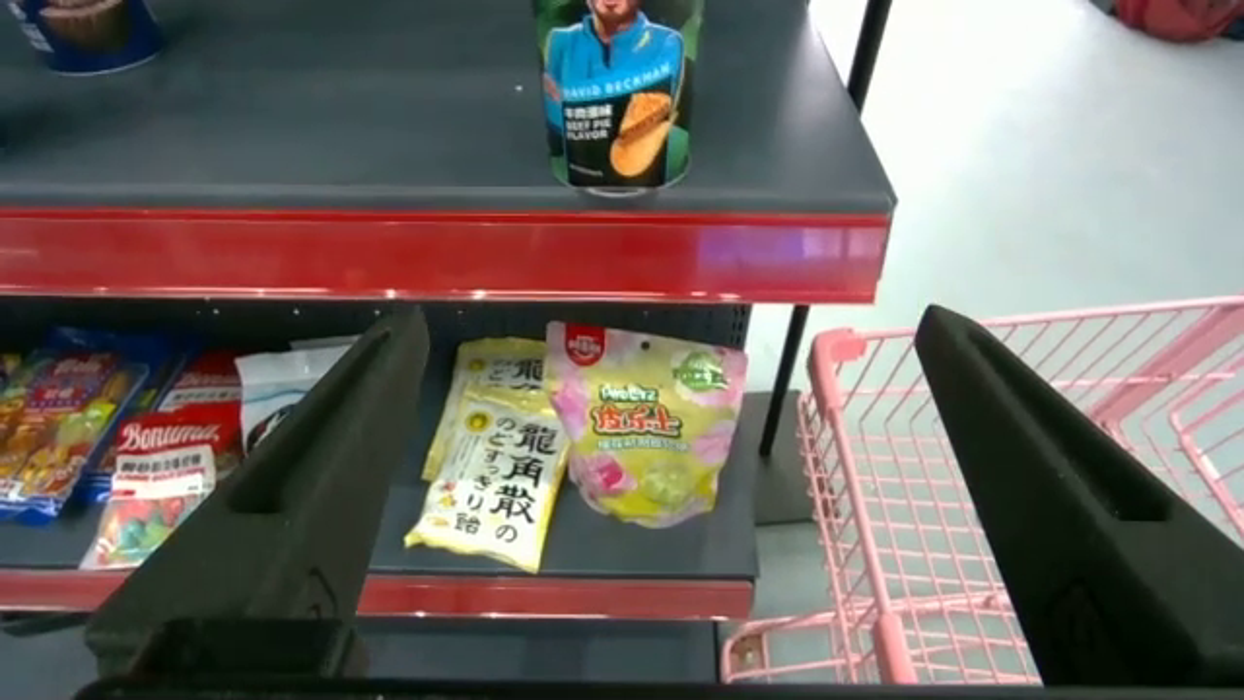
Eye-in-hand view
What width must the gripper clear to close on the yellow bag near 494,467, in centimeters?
Looks like 11.8 cm.
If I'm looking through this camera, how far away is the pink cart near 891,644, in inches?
It's 13.7 in away.
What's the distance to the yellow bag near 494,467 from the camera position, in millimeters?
642 mm, roughly.
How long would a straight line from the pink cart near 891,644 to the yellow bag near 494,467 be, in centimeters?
They're about 40.5 cm apart.
